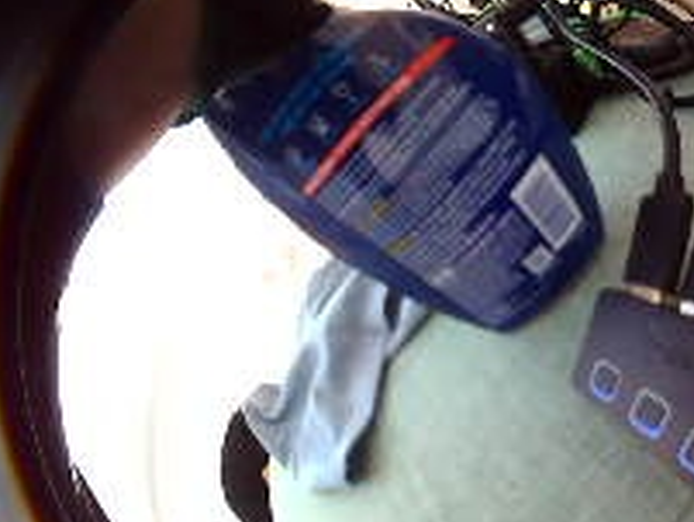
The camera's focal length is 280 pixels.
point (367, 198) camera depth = 8 cm
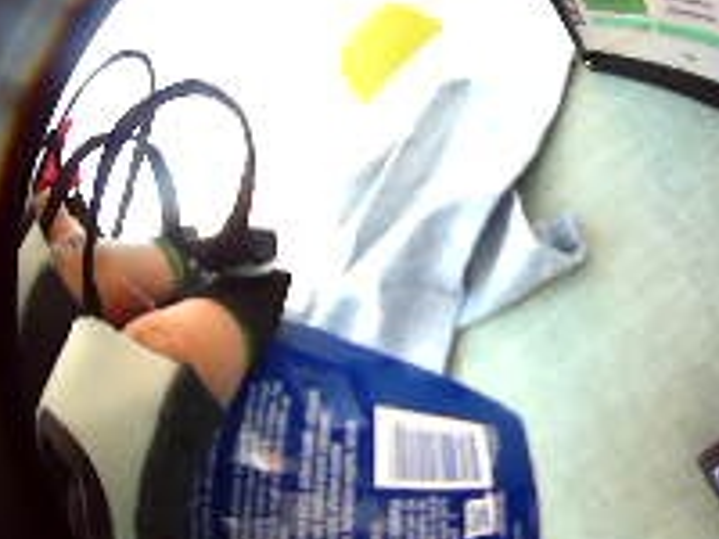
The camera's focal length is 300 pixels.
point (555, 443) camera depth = 11 cm
